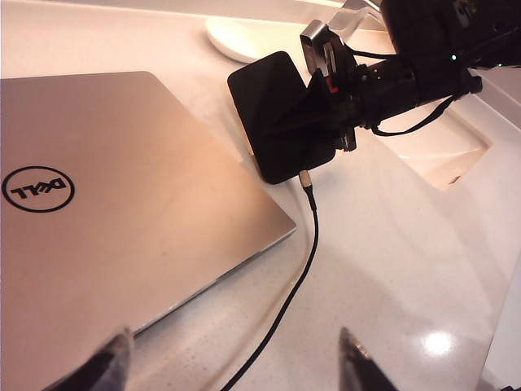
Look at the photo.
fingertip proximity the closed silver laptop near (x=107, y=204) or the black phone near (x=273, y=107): the closed silver laptop
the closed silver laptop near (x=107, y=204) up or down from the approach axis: down
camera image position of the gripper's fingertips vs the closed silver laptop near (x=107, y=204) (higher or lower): lower
